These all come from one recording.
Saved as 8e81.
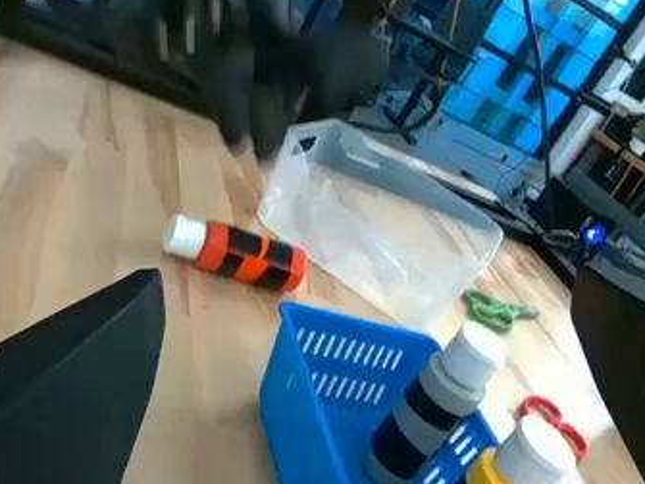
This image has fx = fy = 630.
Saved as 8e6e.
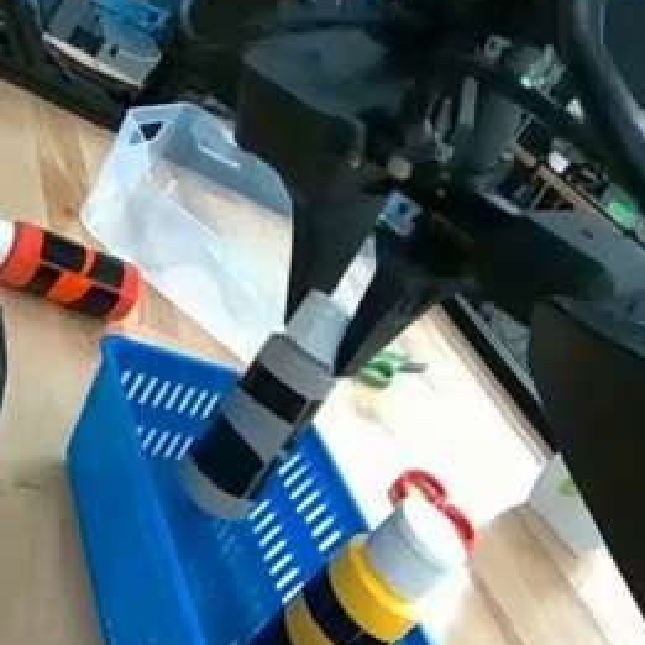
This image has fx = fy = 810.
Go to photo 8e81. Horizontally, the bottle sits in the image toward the right.
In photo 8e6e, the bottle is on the left.
